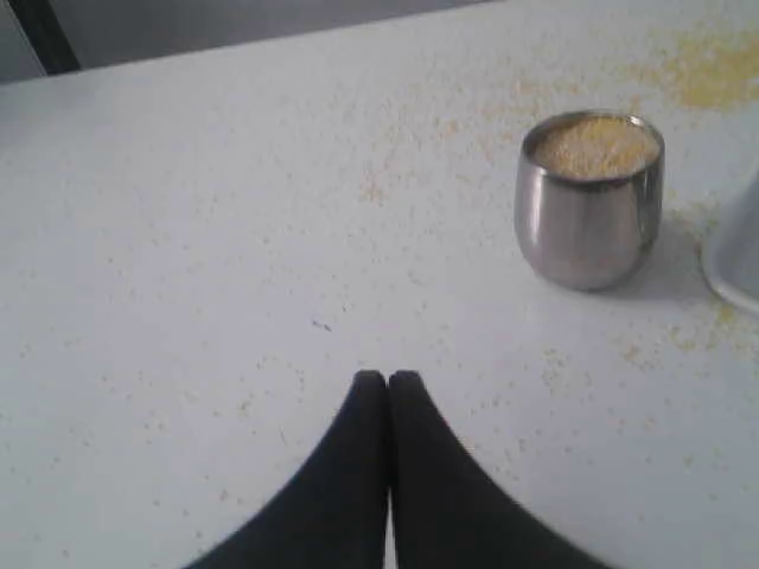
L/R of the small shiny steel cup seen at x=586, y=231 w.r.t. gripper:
Right.
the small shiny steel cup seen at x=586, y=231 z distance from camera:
28.6 cm.
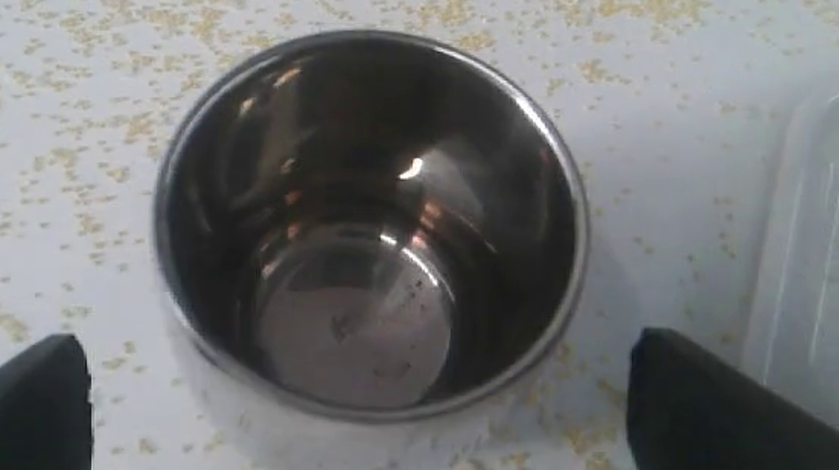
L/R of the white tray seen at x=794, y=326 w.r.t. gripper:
Right.
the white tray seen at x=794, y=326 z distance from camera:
18.2 cm.
